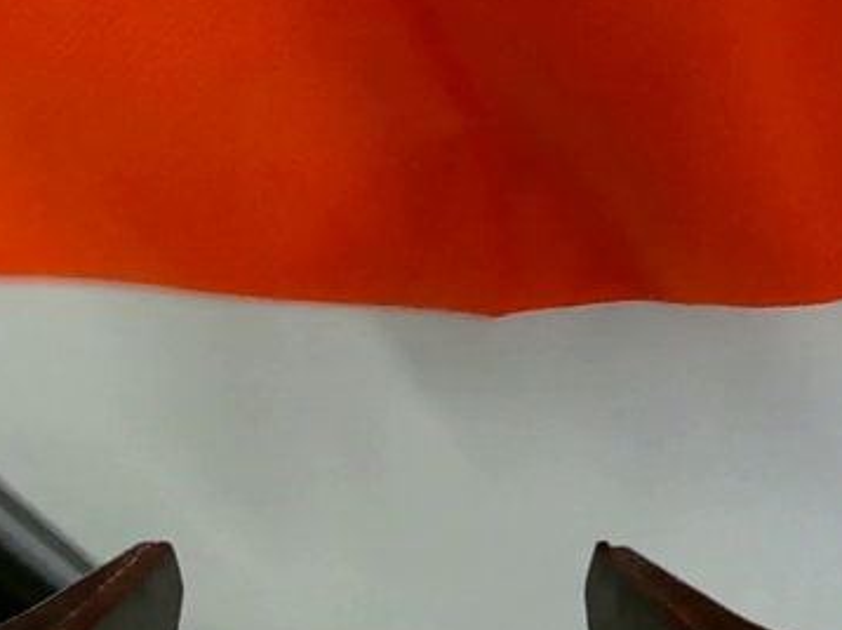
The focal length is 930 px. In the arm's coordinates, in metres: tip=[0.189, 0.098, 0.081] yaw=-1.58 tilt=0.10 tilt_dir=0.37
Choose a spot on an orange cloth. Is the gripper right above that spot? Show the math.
Orange cloth: pixel (488, 92)
Spot straight below the gripper: (393, 285)
Gap right in the picture ≈ 0.018 m
Gap up in the picture ≈ 0.043 m
Picture right, in the arm's axes = (cos(yaw), sin(yaw)) = (cos(-1.58), sin(-1.58)) = (-0.009, -1.000)
Picture up, in the arm's axes = (-sin(yaw), cos(yaw)) = (1.000, -0.009)
Move = gap right × picture right + gap up × picture up = 0.018 × (-0.009, -1.000) + 0.043 × (1.000, -0.009) = (0.043, -0.018) m
Target = tip + move = (0.189, 0.098) + (0.043, -0.018) = (0.232, 0.080) m
Distance to move = √(0.043² + (-0.018)²) = 0.047 m
Lined up (within 0.02 m)? 0.047 ≥ 0.02, so no
